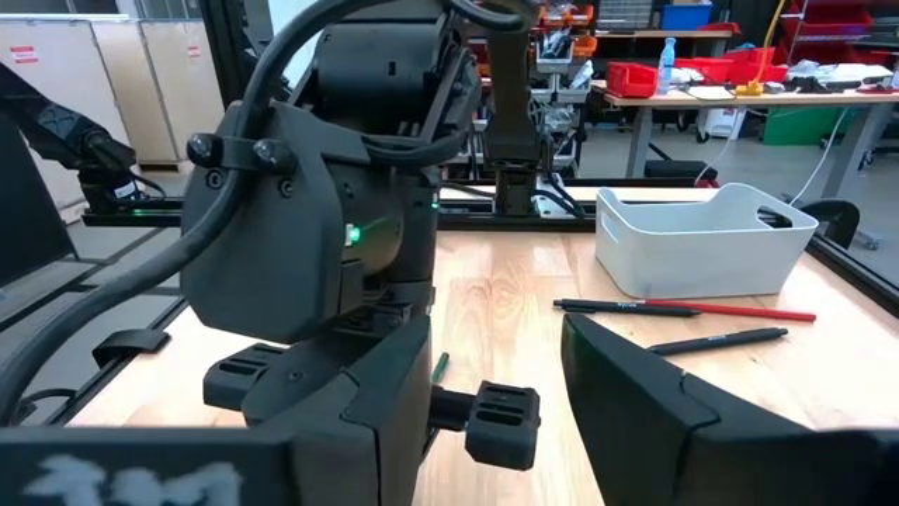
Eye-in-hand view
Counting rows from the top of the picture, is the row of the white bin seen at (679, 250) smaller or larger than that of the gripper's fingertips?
smaller

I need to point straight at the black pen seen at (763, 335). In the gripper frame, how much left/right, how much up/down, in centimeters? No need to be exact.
right 28 centimeters and down 16 centimeters

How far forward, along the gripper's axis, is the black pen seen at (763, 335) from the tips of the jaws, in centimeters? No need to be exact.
27 centimeters

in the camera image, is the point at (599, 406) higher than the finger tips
no

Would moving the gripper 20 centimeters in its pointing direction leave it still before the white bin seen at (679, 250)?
yes

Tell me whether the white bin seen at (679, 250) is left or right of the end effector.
right

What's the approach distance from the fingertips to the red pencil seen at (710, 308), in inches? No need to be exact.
12 inches

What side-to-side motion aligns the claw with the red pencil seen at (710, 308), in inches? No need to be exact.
right 10 inches

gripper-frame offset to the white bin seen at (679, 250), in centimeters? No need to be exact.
right 21 centimeters, down 10 centimeters and forward 32 centimeters

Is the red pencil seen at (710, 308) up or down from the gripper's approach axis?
down

